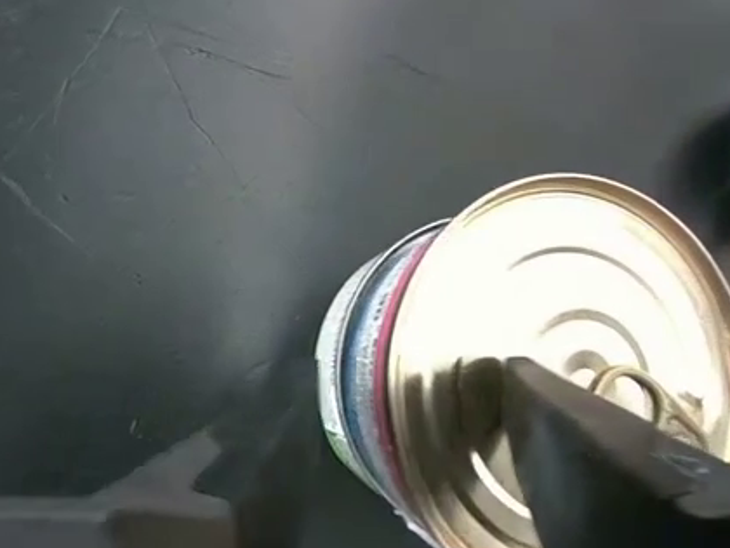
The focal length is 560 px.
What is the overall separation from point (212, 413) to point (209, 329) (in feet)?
0.079

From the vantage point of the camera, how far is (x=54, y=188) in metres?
0.155

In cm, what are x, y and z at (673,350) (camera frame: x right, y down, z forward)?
(7.0, 1.8, 12.8)

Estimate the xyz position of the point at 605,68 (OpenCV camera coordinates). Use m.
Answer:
(0.095, -0.081, 0.222)

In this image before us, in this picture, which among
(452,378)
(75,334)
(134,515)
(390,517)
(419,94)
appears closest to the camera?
(134,515)

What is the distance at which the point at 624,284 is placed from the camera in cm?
12.4

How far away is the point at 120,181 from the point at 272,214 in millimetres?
44

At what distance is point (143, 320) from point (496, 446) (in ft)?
0.338

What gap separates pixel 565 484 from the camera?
0.251ft

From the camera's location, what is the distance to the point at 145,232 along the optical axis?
0.528ft

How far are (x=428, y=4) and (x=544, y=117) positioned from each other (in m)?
0.059

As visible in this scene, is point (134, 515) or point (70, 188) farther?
point (70, 188)

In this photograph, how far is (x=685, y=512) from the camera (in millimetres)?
54

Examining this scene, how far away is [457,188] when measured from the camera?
19.5cm

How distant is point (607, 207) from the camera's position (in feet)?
0.413

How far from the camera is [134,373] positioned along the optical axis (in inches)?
6.14

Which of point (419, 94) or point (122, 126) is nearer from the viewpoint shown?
point (122, 126)
